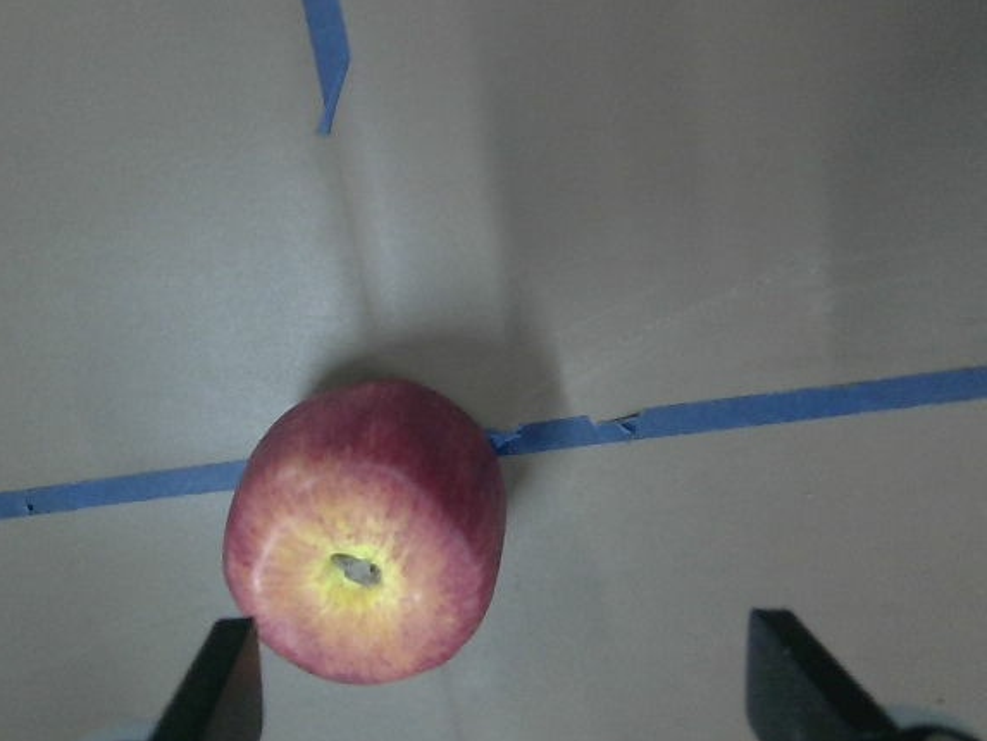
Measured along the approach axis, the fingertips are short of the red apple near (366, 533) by 3 cm.
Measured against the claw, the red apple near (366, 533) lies left.
